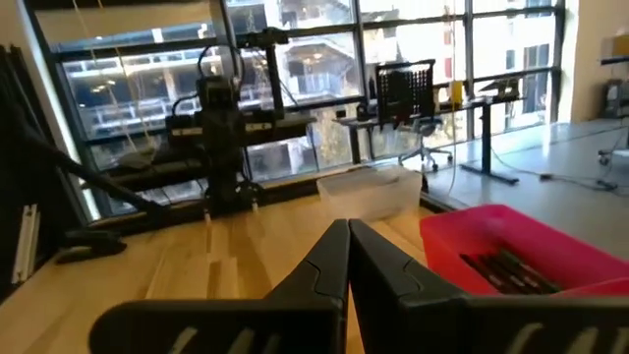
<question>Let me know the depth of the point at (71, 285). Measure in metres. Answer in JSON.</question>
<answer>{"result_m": 0.513}</answer>
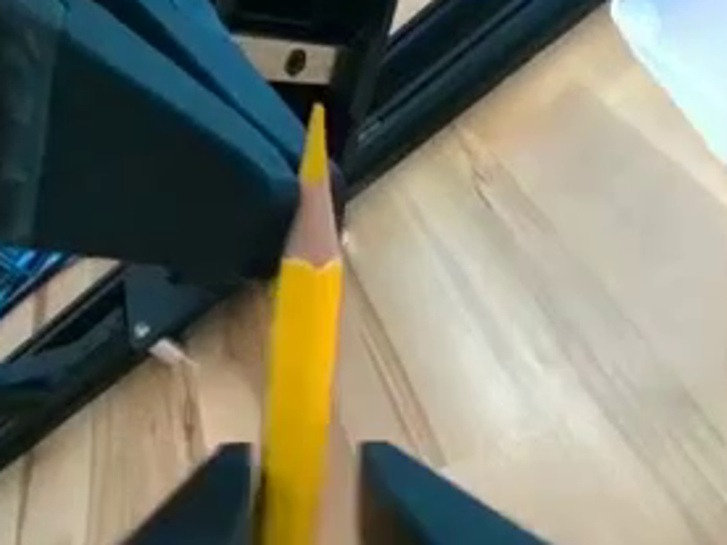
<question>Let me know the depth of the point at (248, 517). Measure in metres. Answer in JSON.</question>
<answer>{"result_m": 0.083}</answer>
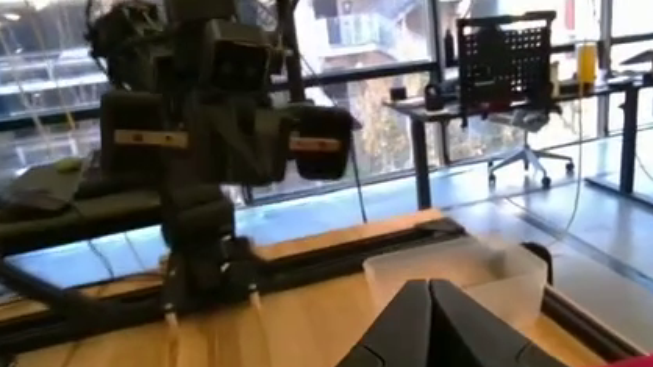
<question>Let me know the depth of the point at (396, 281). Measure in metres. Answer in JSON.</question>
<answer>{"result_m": 0.624}</answer>
